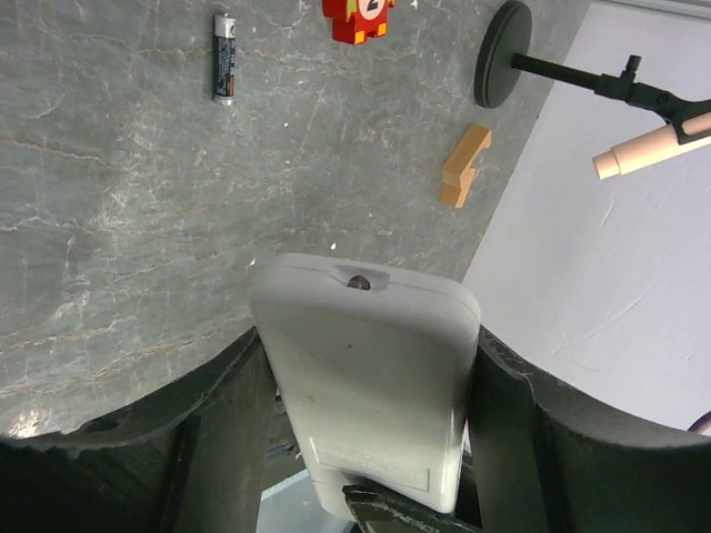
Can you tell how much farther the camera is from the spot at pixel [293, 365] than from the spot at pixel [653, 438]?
~5.4 centimetres
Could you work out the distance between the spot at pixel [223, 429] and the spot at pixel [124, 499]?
~4.4 centimetres
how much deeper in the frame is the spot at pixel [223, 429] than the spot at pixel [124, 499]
~4.3 centimetres
